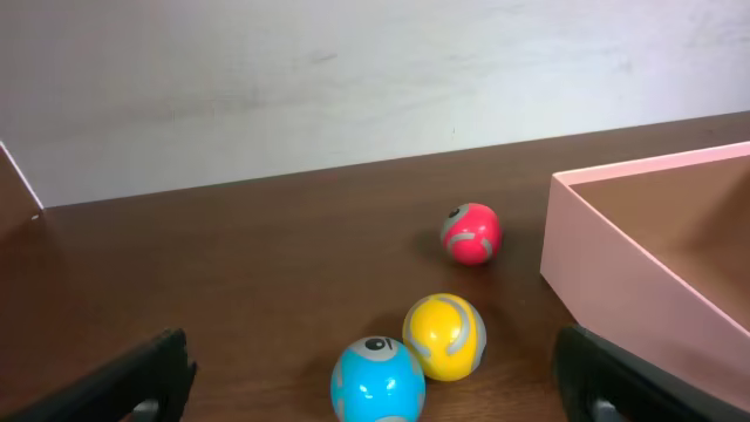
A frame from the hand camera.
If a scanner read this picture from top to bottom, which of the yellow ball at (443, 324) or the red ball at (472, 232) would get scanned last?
the yellow ball

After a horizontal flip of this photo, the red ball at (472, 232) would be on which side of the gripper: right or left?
left

